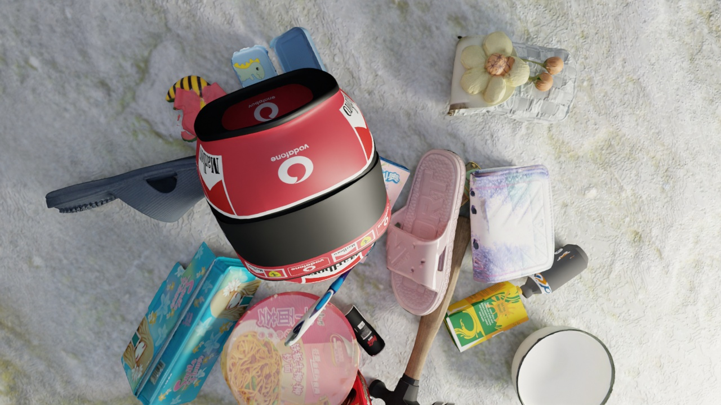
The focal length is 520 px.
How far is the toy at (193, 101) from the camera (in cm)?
70.7
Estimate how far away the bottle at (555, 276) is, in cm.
78.7
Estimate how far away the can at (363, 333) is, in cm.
77.4
